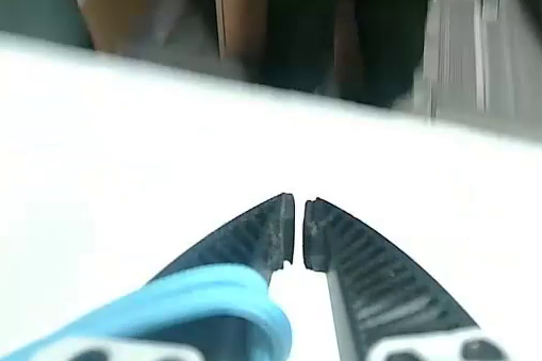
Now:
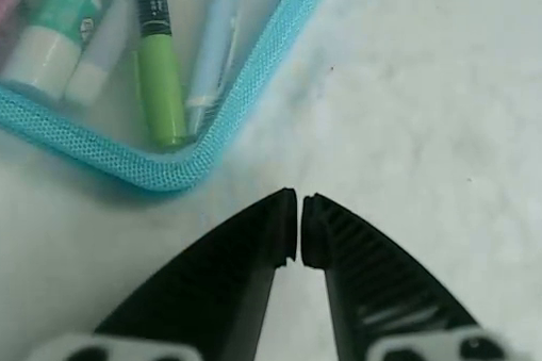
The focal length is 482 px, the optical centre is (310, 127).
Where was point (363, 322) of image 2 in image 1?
on the gripper
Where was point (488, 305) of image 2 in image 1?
out of view
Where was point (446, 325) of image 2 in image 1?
on the gripper
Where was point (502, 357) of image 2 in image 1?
on the gripper
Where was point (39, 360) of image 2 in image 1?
on the gripper
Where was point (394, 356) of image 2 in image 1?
on the gripper
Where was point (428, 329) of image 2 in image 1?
on the gripper
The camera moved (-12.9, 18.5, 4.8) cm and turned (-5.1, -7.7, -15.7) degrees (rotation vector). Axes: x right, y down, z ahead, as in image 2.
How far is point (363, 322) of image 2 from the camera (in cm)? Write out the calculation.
Same point in image 1: it moves with the camera, so can't triangulate
Depth ~ 8.6 cm
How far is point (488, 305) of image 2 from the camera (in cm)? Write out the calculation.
Same point in image 1: out of view, so can't triangulate
Depth ~ 16.7 cm
